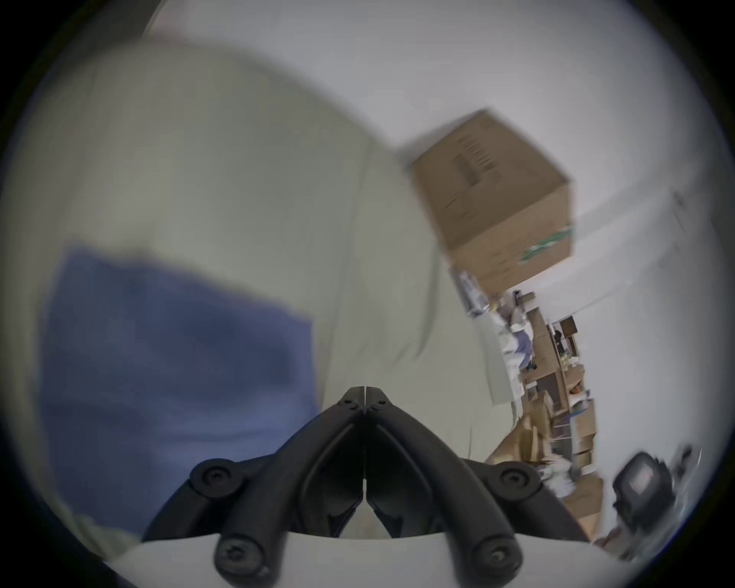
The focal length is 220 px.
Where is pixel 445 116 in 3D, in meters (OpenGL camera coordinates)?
(0.359, 0.825, -0.738)

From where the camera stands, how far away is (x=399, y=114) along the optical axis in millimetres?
735

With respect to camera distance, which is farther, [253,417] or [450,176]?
[450,176]

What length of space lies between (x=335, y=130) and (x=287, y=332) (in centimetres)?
50.4

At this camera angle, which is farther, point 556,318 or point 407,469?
point 556,318

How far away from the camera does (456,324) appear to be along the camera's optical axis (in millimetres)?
492

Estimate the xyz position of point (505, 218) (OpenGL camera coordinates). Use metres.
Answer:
(0.426, 0.237, -0.558)

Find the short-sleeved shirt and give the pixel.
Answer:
(175, 358)

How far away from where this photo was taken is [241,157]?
0.205 metres

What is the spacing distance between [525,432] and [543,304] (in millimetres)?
1989

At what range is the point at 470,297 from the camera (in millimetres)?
639

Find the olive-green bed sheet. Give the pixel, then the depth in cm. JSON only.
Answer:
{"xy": [221, 167], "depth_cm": 18.2}

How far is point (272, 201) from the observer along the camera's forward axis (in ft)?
0.734

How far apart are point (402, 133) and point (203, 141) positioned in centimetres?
94.0

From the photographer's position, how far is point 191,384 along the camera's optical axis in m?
0.108

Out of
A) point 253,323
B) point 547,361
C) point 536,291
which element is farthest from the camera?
point 536,291

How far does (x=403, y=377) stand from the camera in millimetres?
280

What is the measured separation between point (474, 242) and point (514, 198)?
0.672 feet

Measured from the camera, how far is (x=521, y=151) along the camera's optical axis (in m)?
0.538
